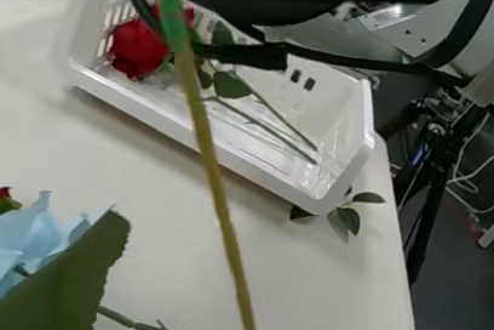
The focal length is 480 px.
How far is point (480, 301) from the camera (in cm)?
226.0
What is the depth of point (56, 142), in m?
0.465
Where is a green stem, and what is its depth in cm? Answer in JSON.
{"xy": [254, 121], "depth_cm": 68.9}
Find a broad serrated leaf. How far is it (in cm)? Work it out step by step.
Location: (223, 84)
Edge pixels: (214, 84), (246, 84)
Span in pixels = 246 - 214 = 32 px
Real span ≈ 4.1 cm
Distance from the camera = focal length · real span / span in pixels = 480 · 4.1 / 32 = 61.5 cm
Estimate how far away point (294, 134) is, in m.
0.733
